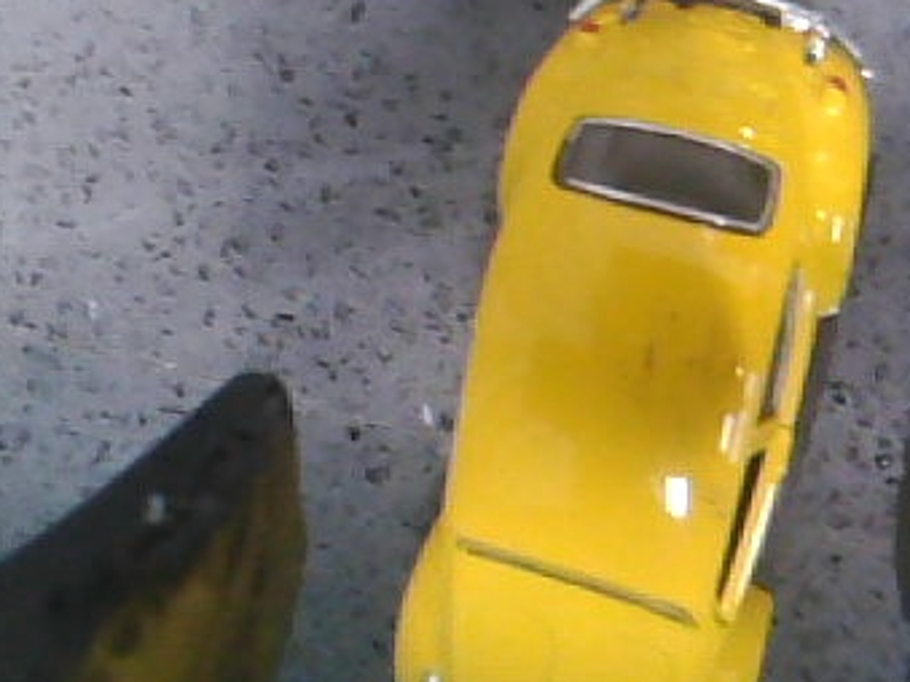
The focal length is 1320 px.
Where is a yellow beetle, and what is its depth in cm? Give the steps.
Location: (688, 138)
Edge pixels: (470, 356), (794, 429)
Apparent span = sqrt((794 - 470)^2 + (429 - 356)^2) = 332 px
Actual span ≈ 3.8 cm
Distance from the camera = focal length * actual span / apparent span = 1320 * 3.8 / 332 = 15.1 cm
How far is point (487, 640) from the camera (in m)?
0.154
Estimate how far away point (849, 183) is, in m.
0.155
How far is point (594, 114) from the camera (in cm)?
15.0
